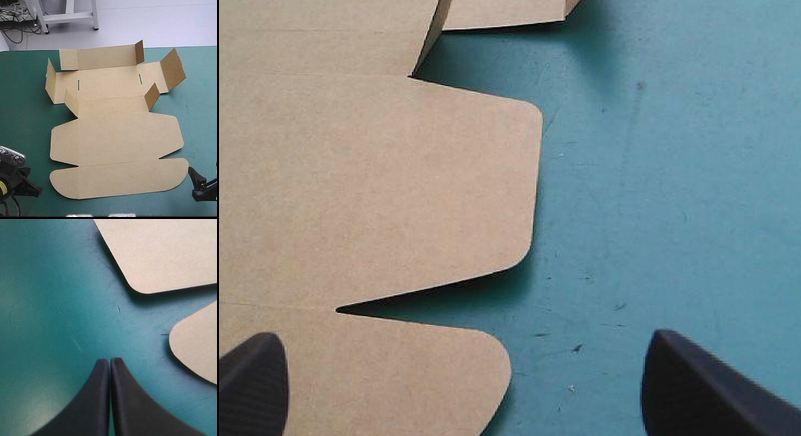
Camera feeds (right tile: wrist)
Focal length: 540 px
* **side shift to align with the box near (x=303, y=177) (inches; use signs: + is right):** -4
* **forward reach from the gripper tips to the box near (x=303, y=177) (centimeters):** 24
